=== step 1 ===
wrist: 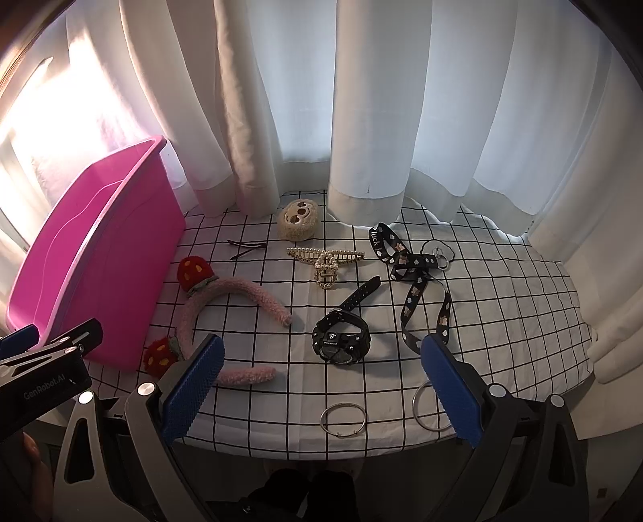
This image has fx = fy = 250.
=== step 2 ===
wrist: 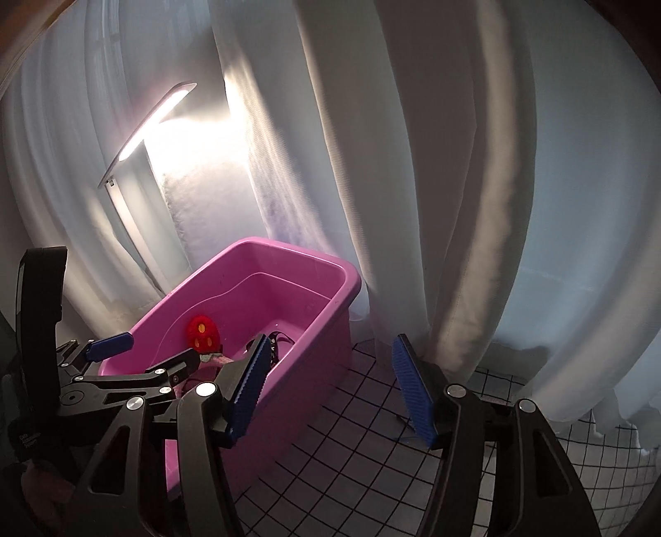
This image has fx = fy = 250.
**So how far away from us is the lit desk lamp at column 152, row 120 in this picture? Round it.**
9 in.

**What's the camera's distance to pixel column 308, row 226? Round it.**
13 in.

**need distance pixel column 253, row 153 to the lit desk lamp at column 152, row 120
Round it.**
7 in.

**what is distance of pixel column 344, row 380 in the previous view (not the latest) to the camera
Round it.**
11 in.

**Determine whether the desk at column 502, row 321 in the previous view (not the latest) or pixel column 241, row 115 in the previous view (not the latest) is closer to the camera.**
Pixel column 241, row 115 in the previous view (not the latest).

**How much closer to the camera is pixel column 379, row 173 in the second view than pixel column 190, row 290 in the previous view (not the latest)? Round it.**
4 in.

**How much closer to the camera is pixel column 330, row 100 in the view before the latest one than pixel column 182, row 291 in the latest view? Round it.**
2 in.

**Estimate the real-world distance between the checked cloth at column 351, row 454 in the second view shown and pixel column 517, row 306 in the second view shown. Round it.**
12 in.

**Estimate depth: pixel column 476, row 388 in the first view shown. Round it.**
3 in.

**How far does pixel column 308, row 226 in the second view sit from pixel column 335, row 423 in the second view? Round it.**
11 in.

